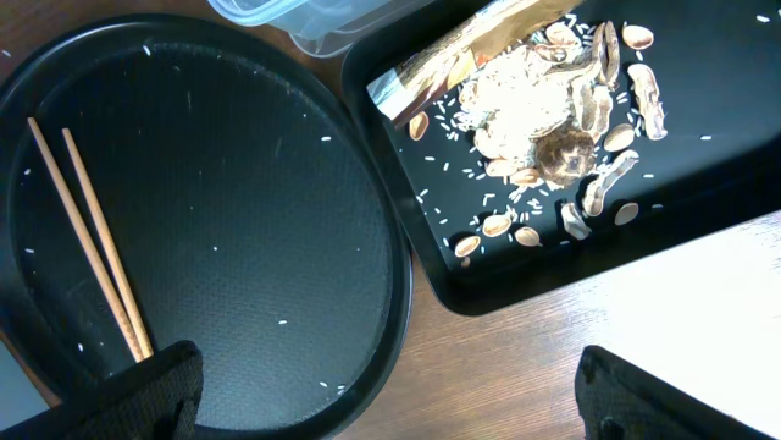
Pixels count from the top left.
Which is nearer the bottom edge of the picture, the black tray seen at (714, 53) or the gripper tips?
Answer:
the gripper tips
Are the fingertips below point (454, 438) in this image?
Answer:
no
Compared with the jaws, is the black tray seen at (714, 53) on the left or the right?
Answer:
right
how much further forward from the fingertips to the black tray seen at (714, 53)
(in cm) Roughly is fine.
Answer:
about 19 centimeters
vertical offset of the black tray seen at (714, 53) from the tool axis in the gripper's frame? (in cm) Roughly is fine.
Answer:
6 centimeters up
